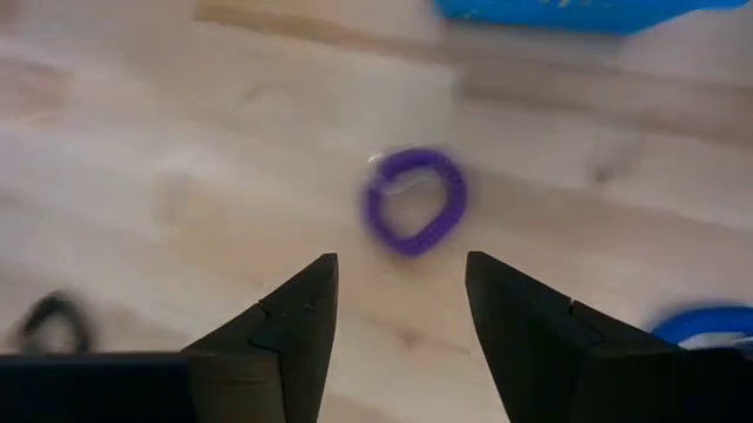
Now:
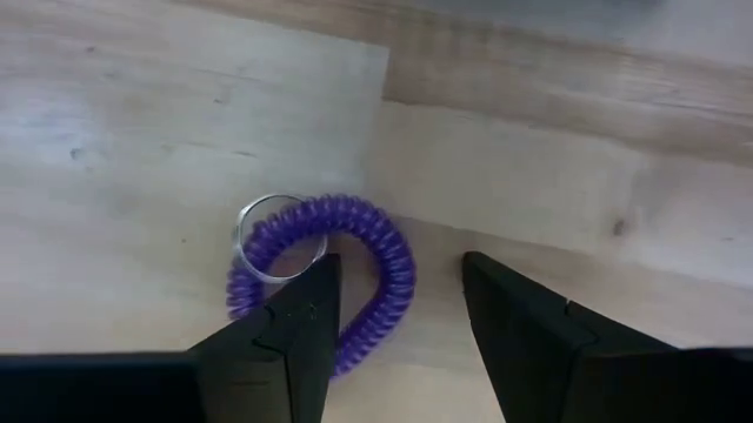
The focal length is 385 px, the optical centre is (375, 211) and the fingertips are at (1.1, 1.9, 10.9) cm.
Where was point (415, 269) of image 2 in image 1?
[468, 194]
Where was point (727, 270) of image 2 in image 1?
[683, 209]
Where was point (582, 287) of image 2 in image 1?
[577, 214]
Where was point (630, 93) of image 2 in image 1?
[616, 94]
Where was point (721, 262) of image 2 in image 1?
[678, 203]
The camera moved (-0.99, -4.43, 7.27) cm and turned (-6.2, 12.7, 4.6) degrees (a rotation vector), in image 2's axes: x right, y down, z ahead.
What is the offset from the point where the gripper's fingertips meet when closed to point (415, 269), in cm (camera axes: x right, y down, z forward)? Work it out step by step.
In image 1: (468, 194)
Lens distortion: small
Without the rotation = (468, 194) rotated by (6.2, -12.7, -4.6) degrees = (378, 149)
Parallax in y = 149 − 269 = -120 px
Pixels from centre = 149 − 211 = -62 px
Depth = (focal length × move down − pixels from centre × move ahead) / parallax = (385 × (-4.43) − (-62) × 7.27) / (-120) = (-1705.55 − (-450.74)) / (-120) = -1254.81 / (-120) = 10.5 cm
Right of the camera = (x − centre x) × depth / focal length = (415 − 375) × 10.5 / 385 = 1.1 cm
Down from the camera = (y − centre y) × depth / focal length = (269 − 211) × 10.5 / 385 = 1.6 cm
Offset = (right, down, depth) − fingertips = (1.1, 1.6, 10.5) − (1.1, 1.9, 10.9) = (0.0, -0.3, -0.4) cm
Between the fingers? yes
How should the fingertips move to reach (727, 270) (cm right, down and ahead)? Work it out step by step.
In image 1: (683, 209)
Lens distortion: small
Without the rotation = (683, 209) rotated by (6.2, -12.7, -4.6) degrees = (562, 151)
Parallax in x = 562 − 727 = -165 px
Pixels from centre = 562 − 375 = 187 px
Depth = (focal length × move right − pixels from centre × move ahead) / parallax = (385 × (-0.99) − 187 × 7.27) / (-165) = (-381.15 − 1359.49) / (-165) = -1740.64 / (-165) = 10.5 cm
Right of the camera = (x − centre x) × depth / focal length = (727 − 375) × 10.5 / 385 = 9.6 cm
Down from the camera = (y − centre y) × depth / focal length = (270 − 211) × 10.5 / 385 = 1.6 cm
Offset = (right, down, depth) − fingertips = (9.6, 1.6, 10.5) − (1.1, 1.9, 10.9) = (8.5, -0.3, -0.4) cm
Between the fingers? no
